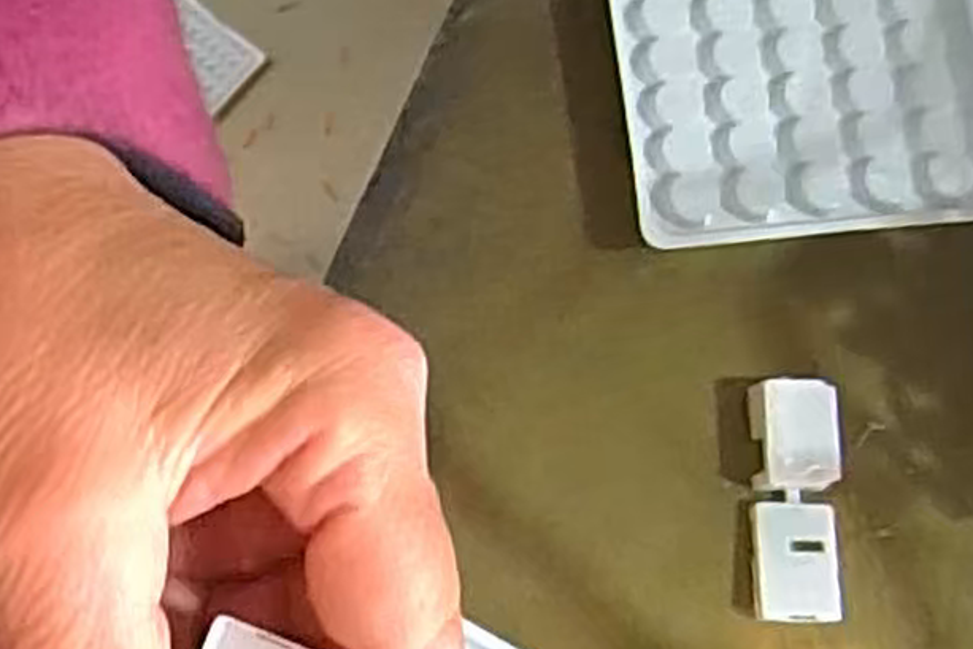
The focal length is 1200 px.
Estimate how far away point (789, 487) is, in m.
0.27
